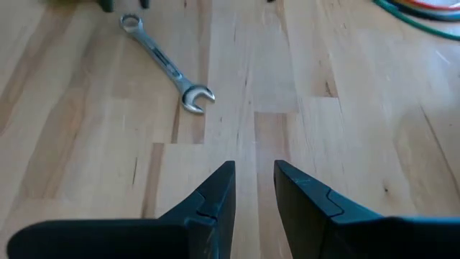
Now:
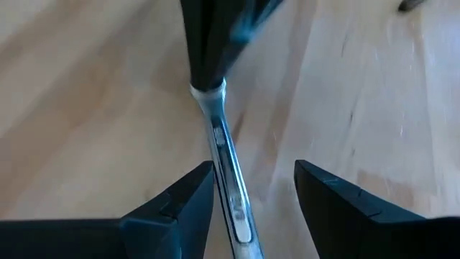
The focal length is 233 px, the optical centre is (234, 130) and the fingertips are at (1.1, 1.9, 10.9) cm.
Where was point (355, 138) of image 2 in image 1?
[250, 92]
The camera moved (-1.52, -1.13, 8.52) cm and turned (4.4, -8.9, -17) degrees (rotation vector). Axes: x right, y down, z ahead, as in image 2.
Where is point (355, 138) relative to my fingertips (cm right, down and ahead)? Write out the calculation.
Match in image 1: (250, 92)
Lens distortion: small
Corrected for the turn = (250, 92) rotated by (-4.4, 8.9, 17) degrees = (294, 121)
Shift in x = 294 - 355 = -61 px
Pixels from centre = 294 - 234 = 60 px
Depth = (focal length * move right - pixels from centre * move ahead) / shift = (233 * (-1.52) - 60 * 8.52) / (-61) = (-354.16 - 511.2) / (-61) = -865.36 / (-61) = 14.2 cm
Right of the camera = (x - centre x) * depth / focal length = (355 - 234) * 14.2 / 233 = 7.4 cm
Down from the camera = (y - centre y) * depth / focal length = (138 - 130) * 14.2 / 233 = 0.5 cm
From the fingertips = (right, down, depth) - fingertips = (7.4, 0.5, 14.2) - (1.1, 1.9, 10.9) = (6.3, -1.4, 3.3) cm
Between the fingers? no
